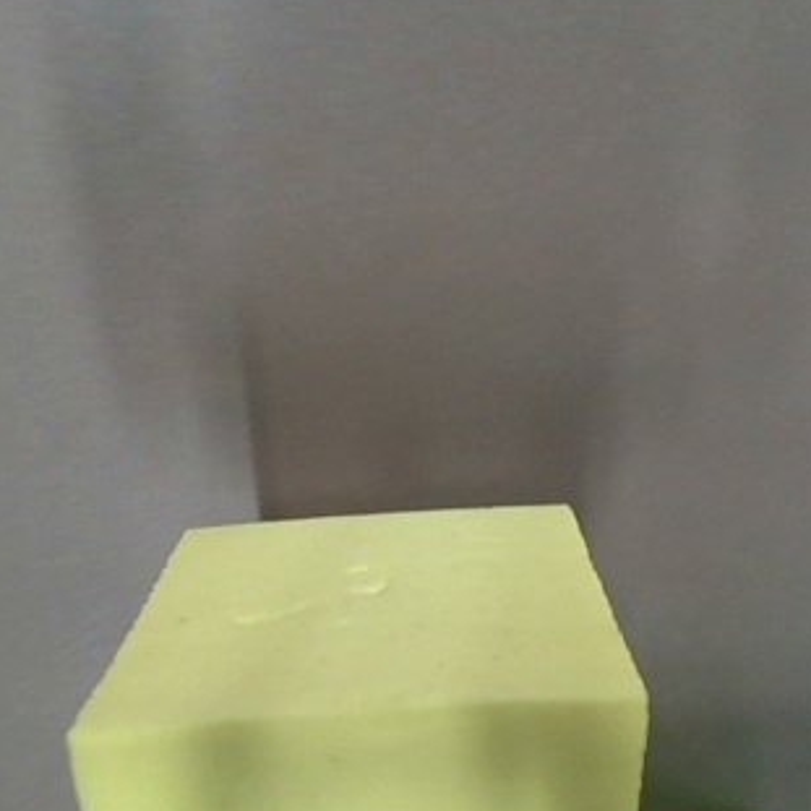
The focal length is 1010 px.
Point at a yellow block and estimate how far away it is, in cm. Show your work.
Pixel: (355, 747)
Edge pixels: (76, 777), (640, 777)
Size in pixels = 640 − 76 = 564 px
Real size ≈ 5.9 cm
Depth = focal length × real size / size in pixels = 1010 × 5.9 / 564 = 10.6 cm
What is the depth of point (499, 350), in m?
0.194
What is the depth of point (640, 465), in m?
0.203
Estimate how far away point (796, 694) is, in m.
0.220
